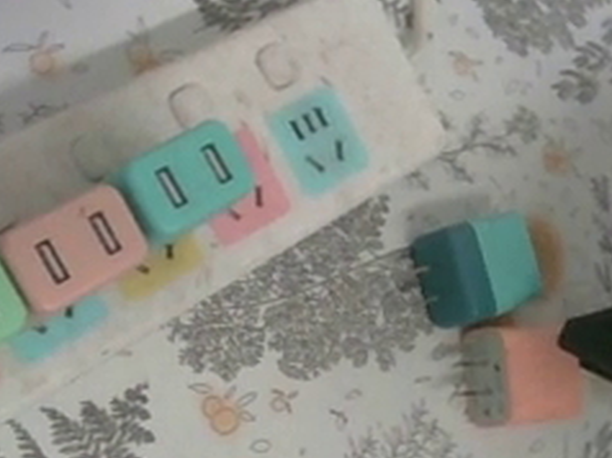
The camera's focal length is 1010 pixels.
Question: A curtain drawn across the picture starting from the left side would cover which first, the pink plug near (75, 248) or the teal plug near (186, 178)?
Answer: the pink plug

Question: Measuring how far the pink plug near (75, 248) is from the teal plug near (186, 178), with the tape's end hooked on the teal plug near (186, 178), which way does the tape run across the photo: left or right?
Answer: left

